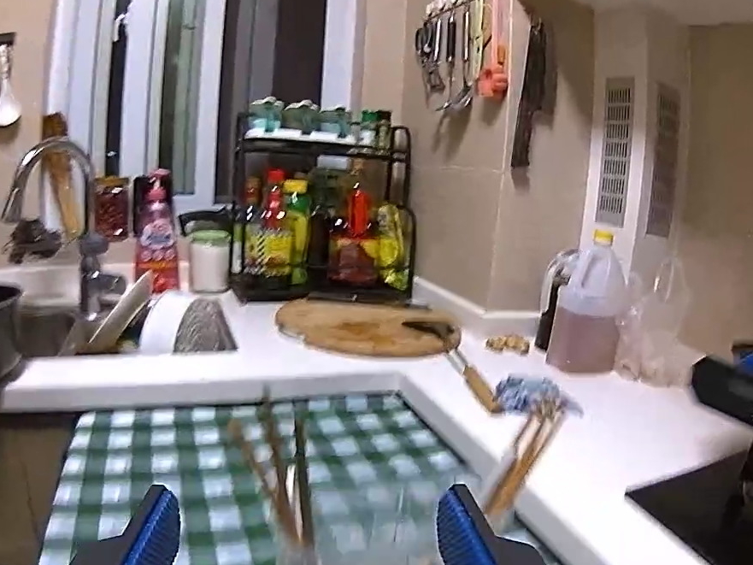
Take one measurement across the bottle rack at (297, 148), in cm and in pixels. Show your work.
True size ≈ 40.8 cm
Edges: (234, 207), (413, 214)
Apparent size = √((413 − 234)² + (214 − 207)²) = 179 px
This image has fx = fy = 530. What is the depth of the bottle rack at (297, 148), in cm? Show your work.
Depth = focal length × true size / apparent size = 530 × 40.8 / 179 = 120.8 cm
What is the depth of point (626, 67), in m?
0.751
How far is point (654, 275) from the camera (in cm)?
78.5
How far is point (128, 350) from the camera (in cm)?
95.3
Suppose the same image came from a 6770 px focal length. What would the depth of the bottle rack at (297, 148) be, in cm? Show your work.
Depth = focal length × true size / apparent size = 6770 × 40.8 / 179 = 1543.1 cm
